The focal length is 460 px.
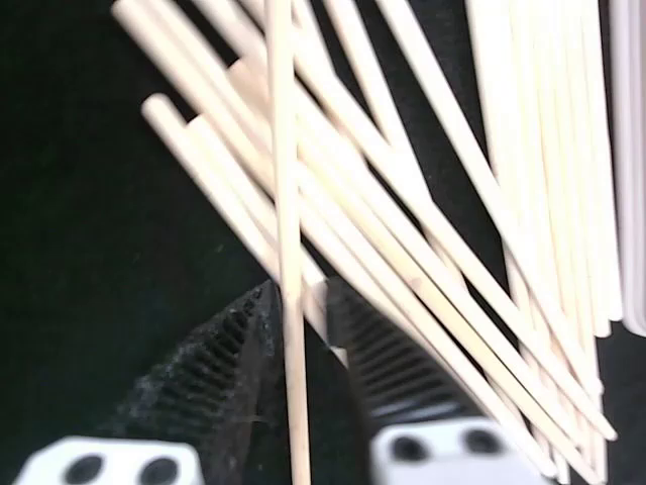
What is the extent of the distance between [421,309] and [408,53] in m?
0.073

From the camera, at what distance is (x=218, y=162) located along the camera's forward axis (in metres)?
0.119

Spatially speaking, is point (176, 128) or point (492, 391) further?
point (492, 391)

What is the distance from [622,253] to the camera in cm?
15.1

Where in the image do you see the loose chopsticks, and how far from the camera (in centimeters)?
[434,232], 13.5 centimeters

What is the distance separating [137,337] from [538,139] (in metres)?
0.132

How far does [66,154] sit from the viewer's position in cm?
11.4

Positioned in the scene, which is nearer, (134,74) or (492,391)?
(134,74)

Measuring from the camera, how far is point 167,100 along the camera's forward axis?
0.116 meters

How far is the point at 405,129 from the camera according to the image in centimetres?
13.3

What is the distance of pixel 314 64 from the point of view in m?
0.117

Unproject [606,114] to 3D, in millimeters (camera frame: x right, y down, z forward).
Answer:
(89, -37, 141)

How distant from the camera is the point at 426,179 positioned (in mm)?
138

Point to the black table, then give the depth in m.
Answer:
(70,201), 0.117 m

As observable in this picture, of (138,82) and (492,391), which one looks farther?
(492,391)

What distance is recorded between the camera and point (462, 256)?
138 millimetres

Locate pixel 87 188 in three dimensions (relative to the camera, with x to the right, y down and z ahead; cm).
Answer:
(-5.9, -1.2, 11.7)

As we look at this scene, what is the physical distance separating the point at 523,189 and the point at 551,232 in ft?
0.063

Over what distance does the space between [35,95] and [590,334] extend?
0.187 m

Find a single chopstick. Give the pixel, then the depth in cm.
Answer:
(285, 153), 11.9 cm
